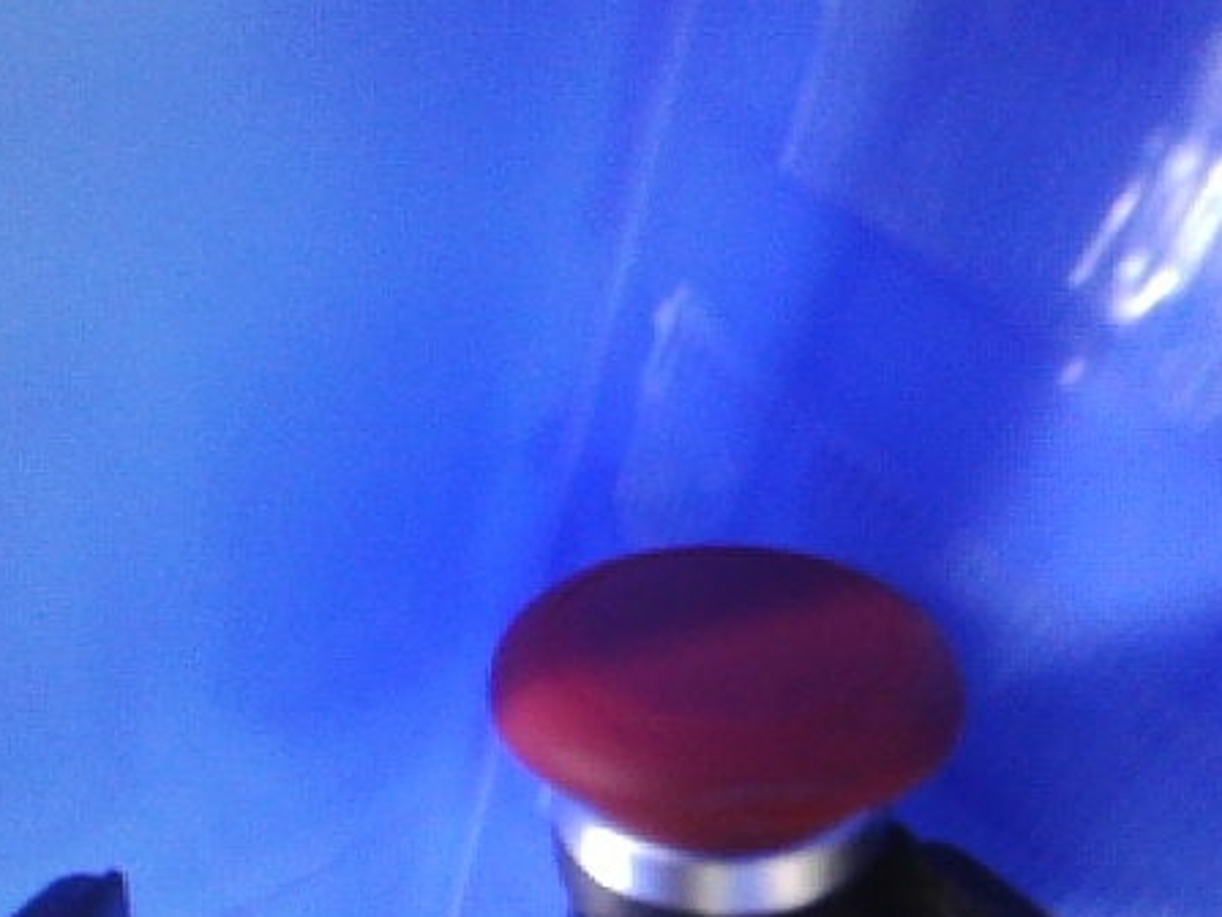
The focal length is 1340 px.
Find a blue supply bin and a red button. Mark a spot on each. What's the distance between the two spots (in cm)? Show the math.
Blue supply bin: pixel (132, 367), depth ≈ 10.7 cm
Red button: pixel (732, 700), depth ≈ 10.4 cm
Gap in the image plane ≈ 5.4 cm
Depth gap = 10.7 − 10.4 = 0.3 cm
Distance = √(gap in the image plane² + depth gap²) = √(5.4² + 0.3²) = 5.4 cm
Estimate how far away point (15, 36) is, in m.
0.084
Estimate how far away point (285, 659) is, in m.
0.147
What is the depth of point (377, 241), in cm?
11.3
